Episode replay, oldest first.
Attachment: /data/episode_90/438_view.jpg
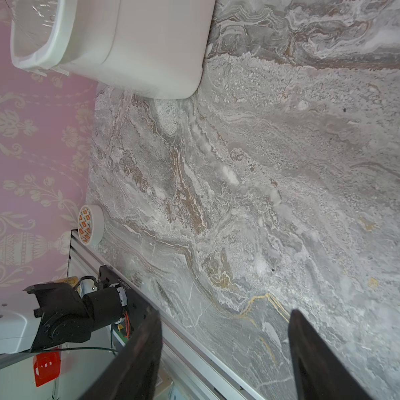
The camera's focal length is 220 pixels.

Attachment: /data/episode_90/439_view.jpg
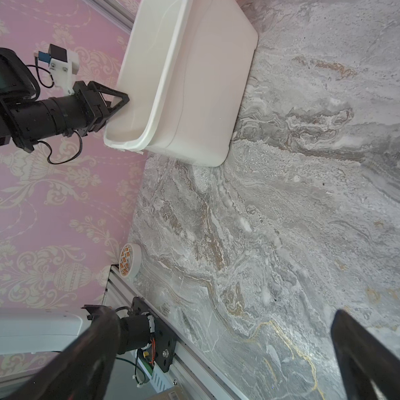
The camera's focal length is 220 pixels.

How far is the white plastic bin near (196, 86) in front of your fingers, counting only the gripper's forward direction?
Approx. 34.5 cm.
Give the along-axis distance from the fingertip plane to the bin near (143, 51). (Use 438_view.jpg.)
Approx. 23.2 cm.
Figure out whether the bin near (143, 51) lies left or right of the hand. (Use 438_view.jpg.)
Left.
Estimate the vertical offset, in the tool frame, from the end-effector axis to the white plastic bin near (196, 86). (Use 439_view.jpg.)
7.4 cm up.
